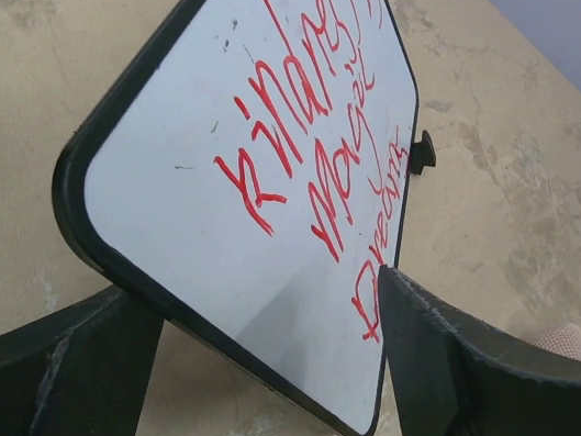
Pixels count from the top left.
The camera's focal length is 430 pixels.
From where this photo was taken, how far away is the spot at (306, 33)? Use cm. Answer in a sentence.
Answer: Looking through the camera, the spot at (306, 33) is about 20.6 cm away.
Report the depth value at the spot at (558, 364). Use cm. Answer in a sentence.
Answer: The z-distance from the camera to the spot at (558, 364) is 6.9 cm.
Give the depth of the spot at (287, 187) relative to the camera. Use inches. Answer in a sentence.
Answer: The z-distance from the camera to the spot at (287, 187) is 7.0 in.
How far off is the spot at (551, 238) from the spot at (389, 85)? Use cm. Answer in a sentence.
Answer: The straight-line distance between the spot at (389, 85) and the spot at (551, 238) is 23.2 cm.
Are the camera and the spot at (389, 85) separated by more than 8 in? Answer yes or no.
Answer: Yes
